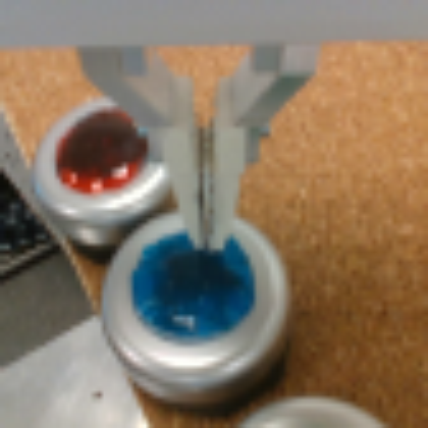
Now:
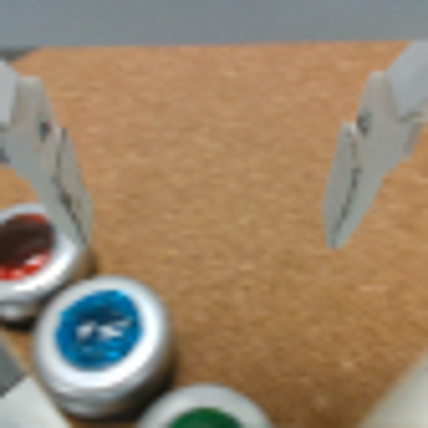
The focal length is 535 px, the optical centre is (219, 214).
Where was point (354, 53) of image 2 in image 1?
out of view
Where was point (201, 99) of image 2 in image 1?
out of view
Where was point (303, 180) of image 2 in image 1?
out of view
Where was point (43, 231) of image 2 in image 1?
[135, 136]
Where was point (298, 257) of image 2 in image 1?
out of view
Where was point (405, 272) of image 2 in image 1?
out of view
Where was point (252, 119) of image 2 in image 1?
out of view
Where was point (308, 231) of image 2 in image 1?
out of view
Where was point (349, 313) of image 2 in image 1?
out of view
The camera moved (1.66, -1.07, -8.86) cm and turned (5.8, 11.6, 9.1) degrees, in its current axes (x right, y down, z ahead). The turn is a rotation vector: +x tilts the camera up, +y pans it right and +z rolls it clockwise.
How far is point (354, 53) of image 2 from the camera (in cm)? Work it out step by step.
In image 1: out of view, so can't triangulate
Depth ≈ 43.8 cm
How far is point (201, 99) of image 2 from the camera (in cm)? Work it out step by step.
In image 1: out of view, so can't triangulate
Depth ≈ 42.0 cm
